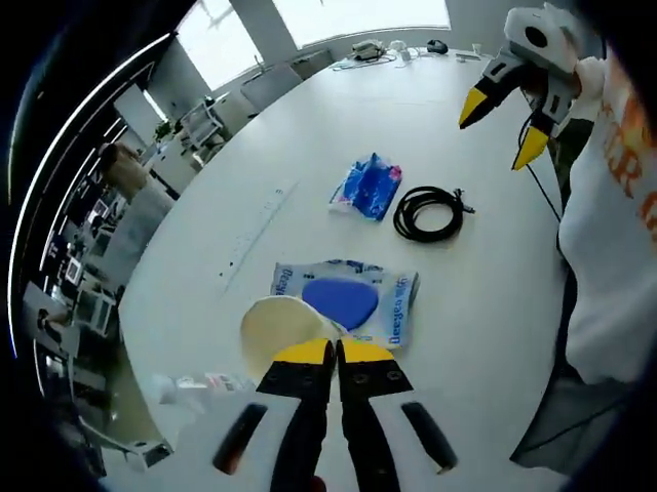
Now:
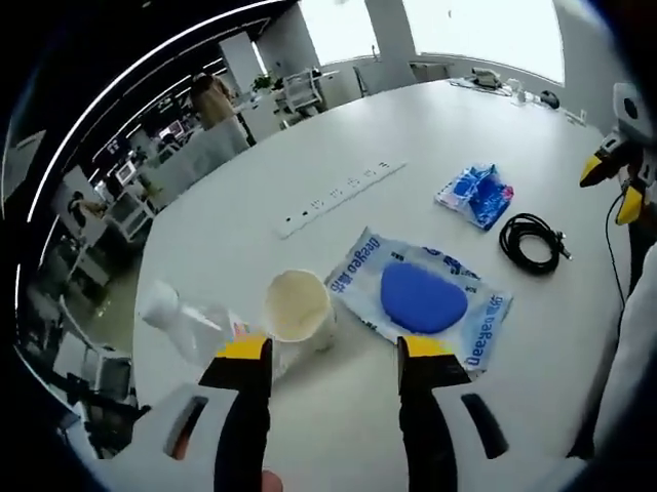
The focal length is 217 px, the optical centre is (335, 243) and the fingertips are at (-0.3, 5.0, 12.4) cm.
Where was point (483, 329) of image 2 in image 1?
[395, 312]
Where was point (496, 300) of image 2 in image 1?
[402, 282]
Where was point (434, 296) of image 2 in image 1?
[347, 298]
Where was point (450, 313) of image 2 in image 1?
[364, 307]
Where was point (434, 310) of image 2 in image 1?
[350, 309]
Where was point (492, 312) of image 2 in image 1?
[400, 294]
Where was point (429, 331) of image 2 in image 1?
[350, 328]
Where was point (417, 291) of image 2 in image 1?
[332, 300]
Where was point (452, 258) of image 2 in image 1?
[352, 261]
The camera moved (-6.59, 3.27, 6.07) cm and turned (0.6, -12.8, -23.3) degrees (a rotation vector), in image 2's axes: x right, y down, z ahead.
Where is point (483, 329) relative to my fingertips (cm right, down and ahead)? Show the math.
In image 1: (395, 312)
Lens distortion: too large to triangulate
Depth by eye ≈ 17.3 cm
Right of the camera ≈ 15.3 cm
Down from the camera ≈ 8.9 cm
Offset = (right, down, depth) - fingertips = (15.3, 8.9, 17.3) - (-0.3, 5.0, 12.4) = (15.6, 3.9, 4.9) cm
Is that point where the fingertips would close? no
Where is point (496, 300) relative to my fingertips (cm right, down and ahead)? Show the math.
In image 1: (402, 282)
Lens distortion: too large to triangulate
Depth by eye ≈ 19.0 cm
Right of the camera ≈ 18.3 cm
Down from the camera ≈ 6.5 cm
Offset = (right, down, depth) - fingertips = (18.3, 6.5, 19.0) - (-0.3, 5.0, 12.4) = (18.6, 1.5, 6.6) cm
Is that point where the fingertips would close? no
